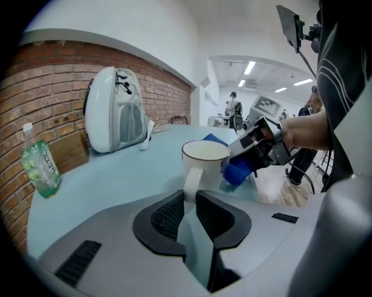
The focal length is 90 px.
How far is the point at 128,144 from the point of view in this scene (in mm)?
366

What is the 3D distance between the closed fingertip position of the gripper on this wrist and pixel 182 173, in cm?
11.6

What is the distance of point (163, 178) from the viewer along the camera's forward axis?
0.679 feet

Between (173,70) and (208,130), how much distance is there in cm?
87.8

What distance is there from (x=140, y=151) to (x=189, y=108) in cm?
165.4

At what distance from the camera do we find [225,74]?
131.80 inches

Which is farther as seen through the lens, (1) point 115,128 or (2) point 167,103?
(2) point 167,103

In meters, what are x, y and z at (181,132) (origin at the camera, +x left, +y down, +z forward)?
(0.048, -0.115, 0.645)

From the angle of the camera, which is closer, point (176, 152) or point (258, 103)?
point (258, 103)

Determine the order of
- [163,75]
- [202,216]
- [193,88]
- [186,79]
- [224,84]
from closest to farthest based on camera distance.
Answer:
[202,216], [163,75], [186,79], [193,88], [224,84]

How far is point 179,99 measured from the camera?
1332 mm

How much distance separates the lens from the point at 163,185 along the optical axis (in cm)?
18.3

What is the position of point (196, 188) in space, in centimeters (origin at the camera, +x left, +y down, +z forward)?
(-0.9, 4.8, 9.8)

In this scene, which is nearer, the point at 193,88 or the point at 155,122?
the point at 155,122

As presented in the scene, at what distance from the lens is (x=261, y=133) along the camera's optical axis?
15.2cm

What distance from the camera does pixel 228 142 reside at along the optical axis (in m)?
0.461

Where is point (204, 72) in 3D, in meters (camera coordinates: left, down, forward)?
(-0.331, -1.508, 1.406)

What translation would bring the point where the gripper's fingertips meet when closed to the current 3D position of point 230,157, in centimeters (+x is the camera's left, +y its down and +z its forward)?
(-7.9, -3.4, 5.9)

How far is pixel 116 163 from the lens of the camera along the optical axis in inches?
9.74

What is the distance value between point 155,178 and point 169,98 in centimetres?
117.2

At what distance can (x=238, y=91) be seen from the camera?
438.0cm

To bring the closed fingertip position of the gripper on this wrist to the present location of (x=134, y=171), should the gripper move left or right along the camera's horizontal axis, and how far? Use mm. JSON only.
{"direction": "left", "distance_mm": 158}

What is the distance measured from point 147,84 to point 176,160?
888 mm

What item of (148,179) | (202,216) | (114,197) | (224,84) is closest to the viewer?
(202,216)

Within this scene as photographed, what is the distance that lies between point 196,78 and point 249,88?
5006mm

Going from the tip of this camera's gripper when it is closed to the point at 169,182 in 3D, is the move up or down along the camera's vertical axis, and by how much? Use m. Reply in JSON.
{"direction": "down", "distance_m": 0.027}

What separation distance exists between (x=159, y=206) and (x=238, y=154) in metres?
0.162
